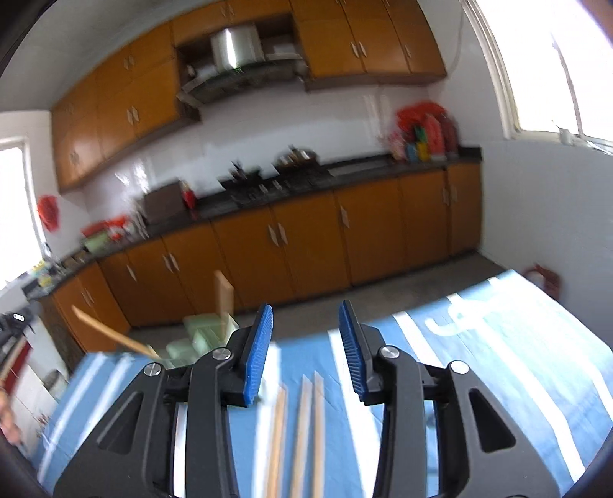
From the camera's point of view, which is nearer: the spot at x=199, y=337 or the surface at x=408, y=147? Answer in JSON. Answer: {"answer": "spot at x=199, y=337"}
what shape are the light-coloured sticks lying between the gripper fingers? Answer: long, thin and straight
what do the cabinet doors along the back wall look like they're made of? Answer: They look like they're made of brown wood.
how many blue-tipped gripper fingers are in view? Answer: two of them
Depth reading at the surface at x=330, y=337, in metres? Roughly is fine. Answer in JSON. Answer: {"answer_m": 0.4}
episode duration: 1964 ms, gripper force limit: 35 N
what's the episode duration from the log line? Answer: The episode duration is 1964 ms.
